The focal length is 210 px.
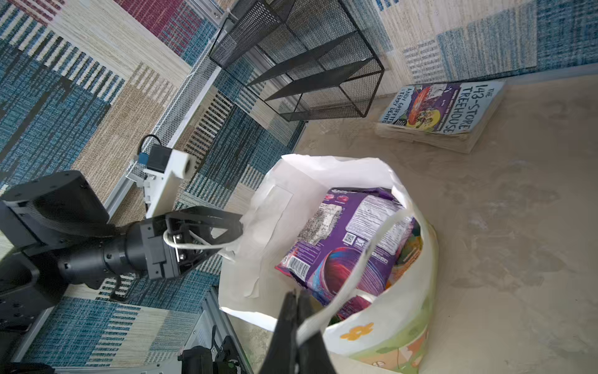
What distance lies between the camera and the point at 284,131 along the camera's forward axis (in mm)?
851

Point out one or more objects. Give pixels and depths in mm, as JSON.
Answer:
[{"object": "colourful book", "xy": [440, 110], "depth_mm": 411}, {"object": "purple packet", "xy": [349, 239], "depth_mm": 230}]

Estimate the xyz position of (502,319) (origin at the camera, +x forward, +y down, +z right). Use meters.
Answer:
(0.260, 0.157, 0.257)

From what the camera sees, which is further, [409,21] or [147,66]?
[147,66]

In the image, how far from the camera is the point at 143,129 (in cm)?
59.1

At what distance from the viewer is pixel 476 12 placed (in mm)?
344

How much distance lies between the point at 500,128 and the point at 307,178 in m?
0.340

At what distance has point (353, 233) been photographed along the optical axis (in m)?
0.232

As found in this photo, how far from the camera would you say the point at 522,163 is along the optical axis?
308 millimetres

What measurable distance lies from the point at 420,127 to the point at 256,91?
559mm

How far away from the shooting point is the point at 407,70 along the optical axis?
1.628 feet

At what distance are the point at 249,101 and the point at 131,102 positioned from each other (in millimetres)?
340

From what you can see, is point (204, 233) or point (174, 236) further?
point (204, 233)

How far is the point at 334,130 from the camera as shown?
66.8 centimetres

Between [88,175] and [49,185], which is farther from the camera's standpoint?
[88,175]

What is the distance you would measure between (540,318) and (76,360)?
1.010m

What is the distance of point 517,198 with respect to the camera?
0.972ft

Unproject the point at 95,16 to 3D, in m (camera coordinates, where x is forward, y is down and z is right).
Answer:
(0.503, -0.378, -0.481)
